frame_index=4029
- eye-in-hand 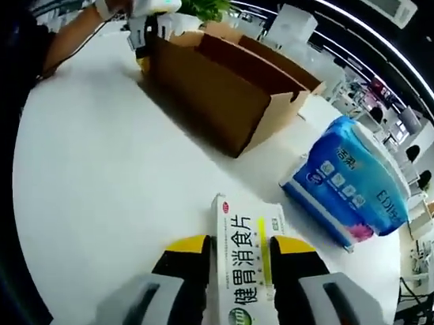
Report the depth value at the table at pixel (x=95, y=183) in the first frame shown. about 130 mm
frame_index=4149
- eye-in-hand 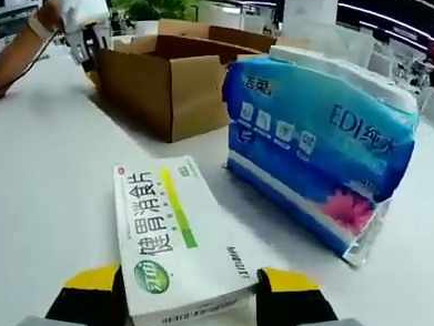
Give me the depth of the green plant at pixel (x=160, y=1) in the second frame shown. about 718 mm
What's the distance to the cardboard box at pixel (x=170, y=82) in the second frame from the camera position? about 215 mm
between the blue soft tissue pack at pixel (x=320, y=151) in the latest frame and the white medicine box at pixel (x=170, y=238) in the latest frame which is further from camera the blue soft tissue pack
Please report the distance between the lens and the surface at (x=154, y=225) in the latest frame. about 117 mm
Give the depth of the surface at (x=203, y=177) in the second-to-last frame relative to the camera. about 176 mm
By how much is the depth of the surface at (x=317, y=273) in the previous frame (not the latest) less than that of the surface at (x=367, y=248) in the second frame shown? 103 mm
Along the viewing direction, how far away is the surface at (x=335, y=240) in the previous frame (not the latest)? about 167 mm
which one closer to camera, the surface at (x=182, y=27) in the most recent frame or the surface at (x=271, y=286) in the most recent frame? the surface at (x=271, y=286) in the most recent frame
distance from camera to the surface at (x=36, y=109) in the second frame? about 310 mm
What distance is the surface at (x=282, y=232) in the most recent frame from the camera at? about 170 mm
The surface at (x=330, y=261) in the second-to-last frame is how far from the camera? about 144 mm
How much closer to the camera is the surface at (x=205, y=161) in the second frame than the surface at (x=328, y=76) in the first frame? 550 mm
